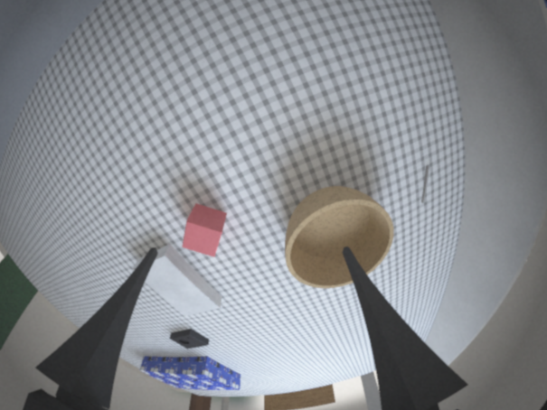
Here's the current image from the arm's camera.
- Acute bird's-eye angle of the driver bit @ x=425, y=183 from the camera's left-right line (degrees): 80
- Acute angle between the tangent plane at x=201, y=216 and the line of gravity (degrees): 0
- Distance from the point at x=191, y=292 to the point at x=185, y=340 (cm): 19.0
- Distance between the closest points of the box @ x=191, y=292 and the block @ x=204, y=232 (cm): 4.1
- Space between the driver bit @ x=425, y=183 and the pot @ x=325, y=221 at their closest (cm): 7.4
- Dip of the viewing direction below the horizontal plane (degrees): 61
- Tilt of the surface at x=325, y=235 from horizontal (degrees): 0
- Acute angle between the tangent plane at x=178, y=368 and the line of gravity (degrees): 0
